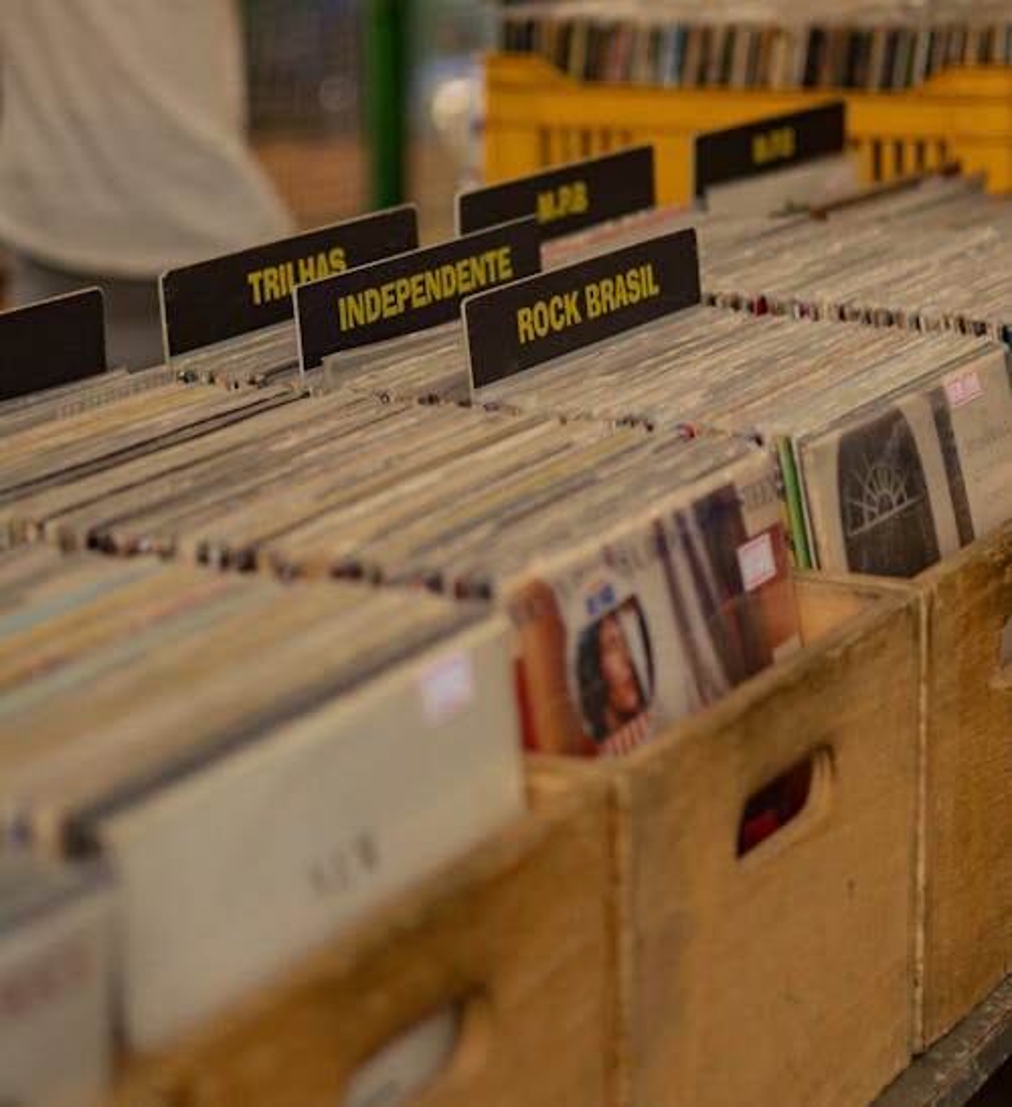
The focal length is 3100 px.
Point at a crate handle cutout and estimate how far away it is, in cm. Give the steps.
Location: (786, 800)
Edge pixels: (737, 844), (830, 759)
Size in pixels = sqrt((830 - 737)**2 + (844 - 759)**2) = 126 px
Actual size ~ 9.4 cm
Depth = focal length * actual size / size in pixels = 3100 * 9.4 / 126 = 231.3 cm
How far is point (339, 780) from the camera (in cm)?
186.5
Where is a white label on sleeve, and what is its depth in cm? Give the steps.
Location: (448, 689)
Edge pixels: (430, 721), (464, 654)
Size in pixels = sqrt((464 - 430)**2 + (721 - 654)**2) = 75 px
Actual size ~ 4.7 cm
Depth = focal length * actual size / size in pixels = 3100 * 4.7 / 75 = 194.3 cm
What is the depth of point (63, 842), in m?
1.758
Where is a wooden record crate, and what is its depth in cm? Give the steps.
Location: (792, 899)
Edge pixels: (719, 1105), (849, 579)
Size in pixels = sqrt((849 - 719)**2 + (1105 - 579)**2) = 542 px
Actual size ~ 38.6 cm
Depth = focal length * actual size / size in pixels = 3100 * 38.6 / 542 = 220.8 cm
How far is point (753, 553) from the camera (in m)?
2.269
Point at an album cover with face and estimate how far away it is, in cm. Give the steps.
Location: (656, 618)
Edge pixels: (527, 723), (778, 517)
Size in pixels = sqrt((778 - 527)**2 + (723 - 517)**2) = 325 px
Actual size ~ 22.8 cm
Depth = focal length * actual size / size in pixels = 3100 * 22.8 / 325 = 217.5 cm
